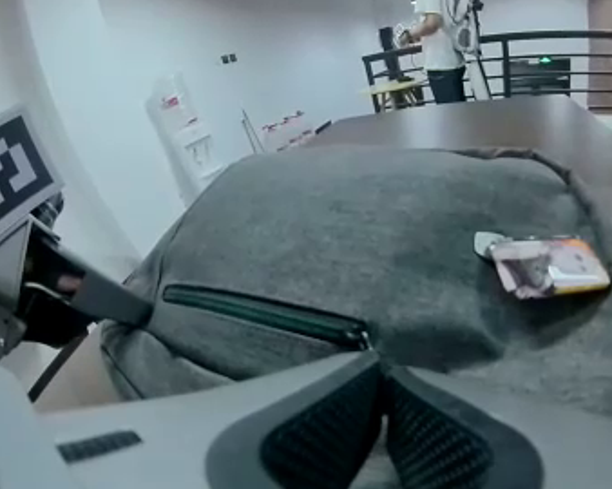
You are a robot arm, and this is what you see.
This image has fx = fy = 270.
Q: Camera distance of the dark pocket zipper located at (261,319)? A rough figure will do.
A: 14 cm
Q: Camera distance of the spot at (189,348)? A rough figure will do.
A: 15 cm
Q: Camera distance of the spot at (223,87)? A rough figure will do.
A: 260 cm
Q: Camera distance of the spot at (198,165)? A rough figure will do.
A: 223 cm
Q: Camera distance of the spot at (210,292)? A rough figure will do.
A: 16 cm
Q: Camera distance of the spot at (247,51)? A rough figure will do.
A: 273 cm
